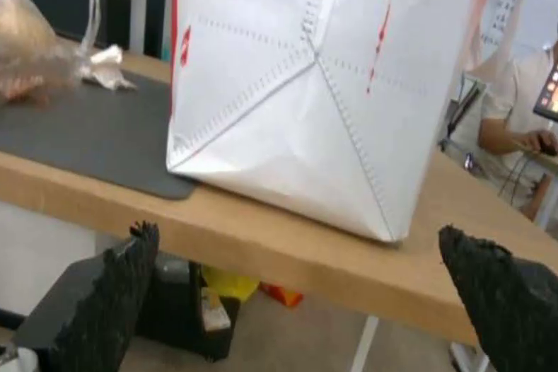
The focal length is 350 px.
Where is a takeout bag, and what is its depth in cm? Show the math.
Pixel: (313, 85)
Edges: (172, 101), (443, 111)
Size in the image = √((443 - 172)² + (111 - 101)²) = 271 px
Real size ≈ 21.6 cm
Depth = focal length × real size / size in the image = 350 × 21.6 / 271 = 27.9 cm
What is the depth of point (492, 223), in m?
0.420
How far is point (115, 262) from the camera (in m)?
0.097
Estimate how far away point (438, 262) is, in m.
0.301
